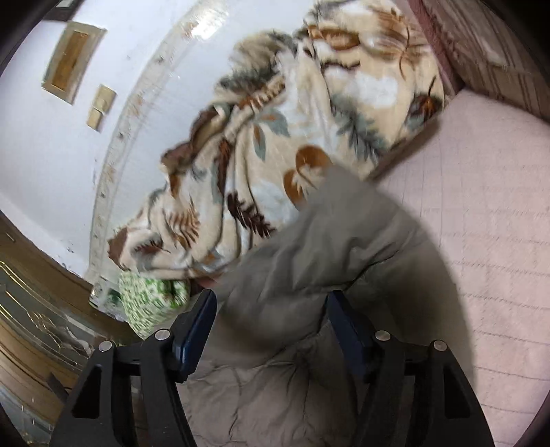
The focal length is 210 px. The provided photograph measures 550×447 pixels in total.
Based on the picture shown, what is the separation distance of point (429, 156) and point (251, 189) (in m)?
0.33

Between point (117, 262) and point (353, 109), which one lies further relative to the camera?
point (117, 262)

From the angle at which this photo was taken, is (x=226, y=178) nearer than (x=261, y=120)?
No

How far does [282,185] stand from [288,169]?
3.1 cm

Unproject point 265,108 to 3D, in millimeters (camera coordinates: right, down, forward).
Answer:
(-11, -255, 363)

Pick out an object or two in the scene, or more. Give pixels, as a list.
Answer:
- jacket [327, 241]
- striped cushion [481, 41]

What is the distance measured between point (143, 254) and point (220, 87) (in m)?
0.47

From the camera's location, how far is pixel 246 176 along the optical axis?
15.21 inches

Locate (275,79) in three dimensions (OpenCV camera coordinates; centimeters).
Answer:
(0.9, -35.1, 37.8)

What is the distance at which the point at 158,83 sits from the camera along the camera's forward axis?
0.45 meters

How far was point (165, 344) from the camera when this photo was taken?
67 millimetres

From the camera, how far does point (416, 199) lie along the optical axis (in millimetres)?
254

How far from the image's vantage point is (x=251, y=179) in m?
0.39

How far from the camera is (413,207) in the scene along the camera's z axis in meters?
0.25

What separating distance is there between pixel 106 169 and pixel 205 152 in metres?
0.55

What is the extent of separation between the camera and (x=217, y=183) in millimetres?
402

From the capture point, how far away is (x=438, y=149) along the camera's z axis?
0.805ft

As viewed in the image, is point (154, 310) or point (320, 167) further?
point (154, 310)
